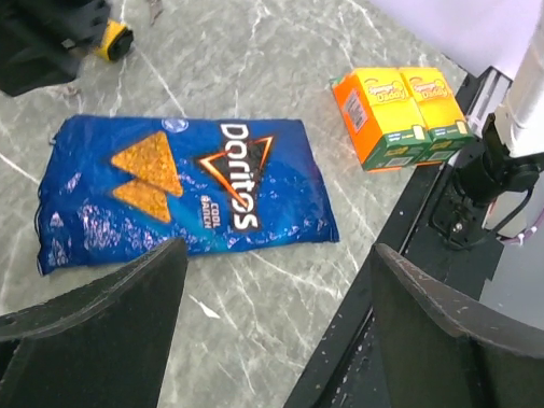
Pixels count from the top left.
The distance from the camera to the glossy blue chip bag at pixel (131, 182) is 42.6 cm.
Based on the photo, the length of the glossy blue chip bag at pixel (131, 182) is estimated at 29.5 cm.
